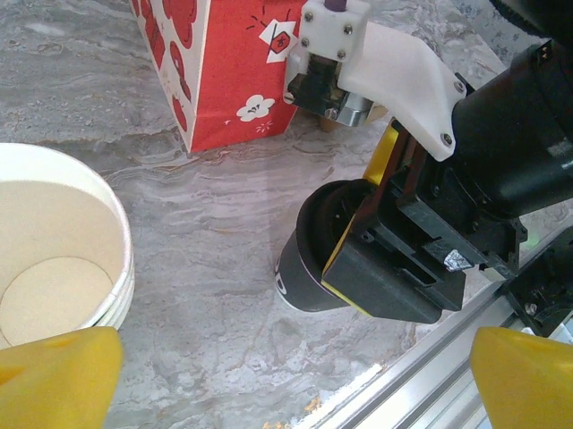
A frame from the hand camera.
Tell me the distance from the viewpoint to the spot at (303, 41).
Roughly 5.7 inches.
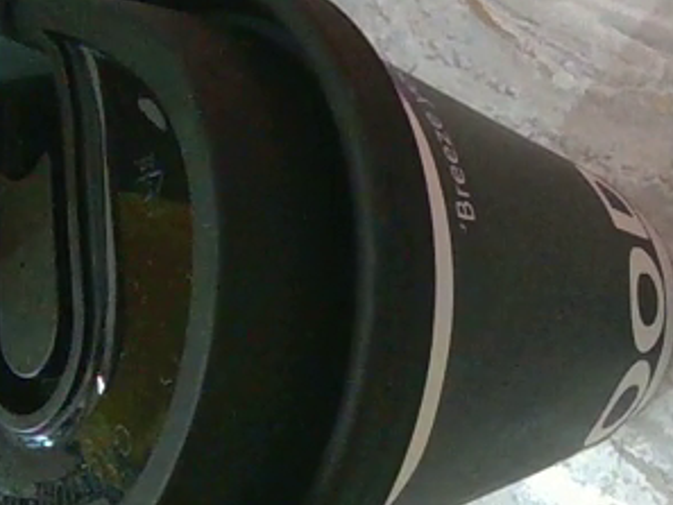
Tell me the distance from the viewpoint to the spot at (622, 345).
Roughly 5.7 inches.
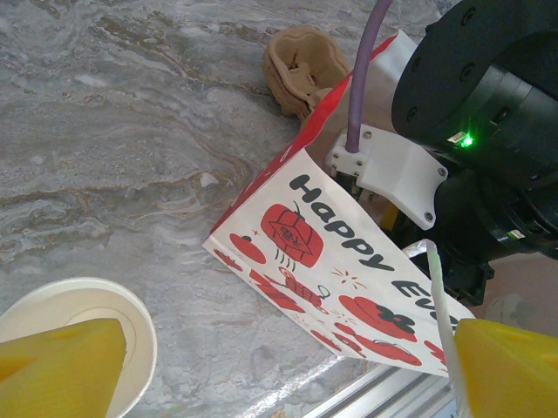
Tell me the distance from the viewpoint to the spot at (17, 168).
Roughly 13.7 inches.
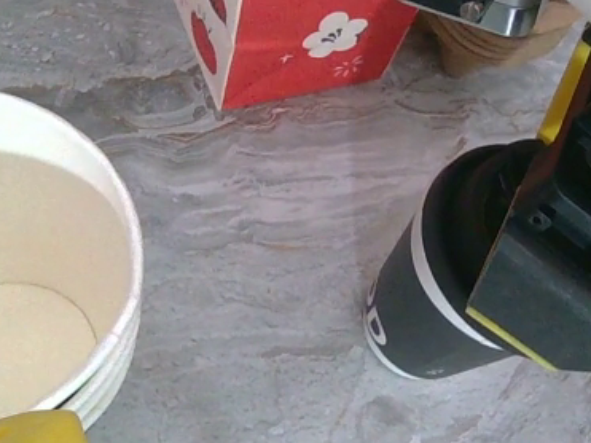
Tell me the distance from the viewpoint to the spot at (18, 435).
Roughly 3.4 inches.
